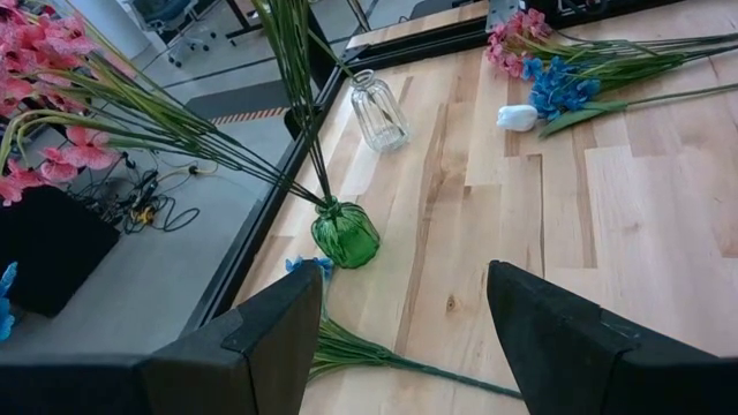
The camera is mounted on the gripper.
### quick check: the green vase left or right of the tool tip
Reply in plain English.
To grasp the green vase, the jaws have to slide left.

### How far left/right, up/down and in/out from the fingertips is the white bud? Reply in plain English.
The end effector reaches the white bud with its fingertips after moving 16.7 cm to the right, 0.8 cm up and 37.8 cm forward.

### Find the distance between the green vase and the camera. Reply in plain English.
From the lens, the green vase is about 40.9 cm away.

